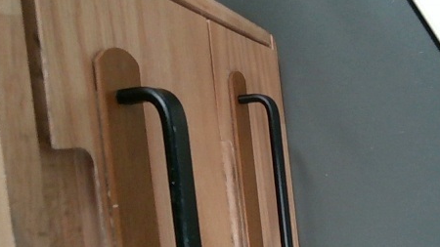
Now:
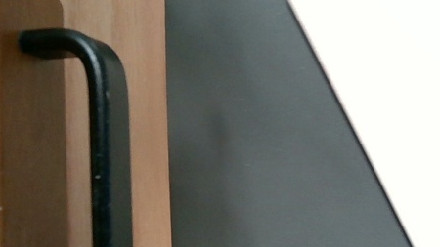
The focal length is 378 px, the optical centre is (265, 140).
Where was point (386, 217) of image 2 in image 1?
out of view
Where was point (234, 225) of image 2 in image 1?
[362, 204]
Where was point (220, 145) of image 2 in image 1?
[344, 132]
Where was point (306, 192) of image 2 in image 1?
[433, 171]
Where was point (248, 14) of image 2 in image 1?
[364, 5]
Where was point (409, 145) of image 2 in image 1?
out of view
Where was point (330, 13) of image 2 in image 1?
out of view
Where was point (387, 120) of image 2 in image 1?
out of view
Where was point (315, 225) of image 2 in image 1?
out of view
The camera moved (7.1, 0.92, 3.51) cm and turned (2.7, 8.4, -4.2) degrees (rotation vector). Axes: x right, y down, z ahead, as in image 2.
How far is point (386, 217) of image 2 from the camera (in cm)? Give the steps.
In image 1: out of view, so can't triangulate
Estimated depth ≈ 35.6 cm
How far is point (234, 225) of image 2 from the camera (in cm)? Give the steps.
In image 1: (362, 204)
Lens distortion: small
Corrected for the turn = (362, 204) rotated by (-2.7, -8.4, 4.2) degrees = (300, 225)
Parallax in x = 300 − 234 = 66 px
Pixels from centre = 300 − 265 = 35 px
Depth = (focal length × move right − pixels from centre × move ahead) / parallax = (378 × 7.1 − 35 × 3.51) / 66 = (2683.8 − 122.85) / 66 = 2560.95 / 66 = 38.8 cm
